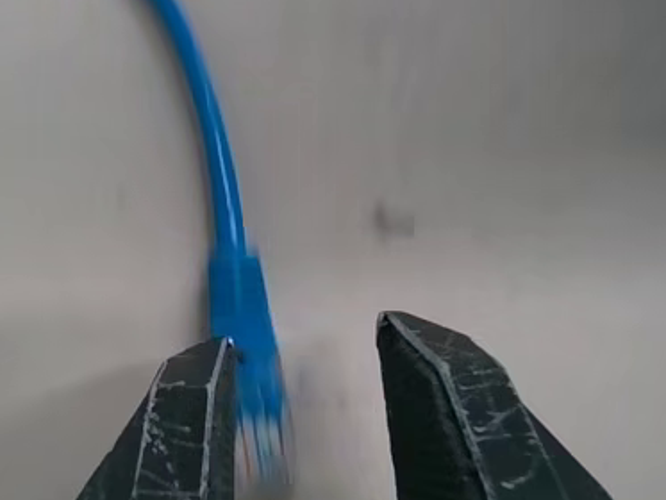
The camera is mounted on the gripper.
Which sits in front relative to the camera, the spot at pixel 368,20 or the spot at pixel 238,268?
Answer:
The spot at pixel 238,268 is nearer the lens.
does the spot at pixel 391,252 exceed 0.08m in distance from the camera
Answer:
yes
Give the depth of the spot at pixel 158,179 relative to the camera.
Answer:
Somewhere near 0.126m.
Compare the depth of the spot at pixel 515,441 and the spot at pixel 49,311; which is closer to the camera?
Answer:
The spot at pixel 515,441.
